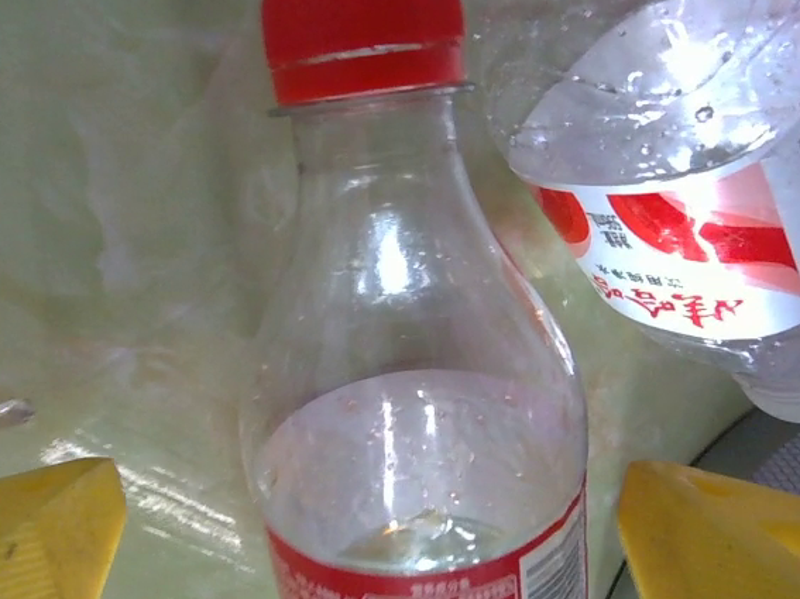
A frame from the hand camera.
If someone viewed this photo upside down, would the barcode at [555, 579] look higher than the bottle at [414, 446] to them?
Yes.
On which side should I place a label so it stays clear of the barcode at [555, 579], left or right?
Left.
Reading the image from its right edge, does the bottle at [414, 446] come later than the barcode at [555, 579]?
Yes.
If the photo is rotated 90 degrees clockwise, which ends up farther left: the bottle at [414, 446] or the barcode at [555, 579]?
The barcode.
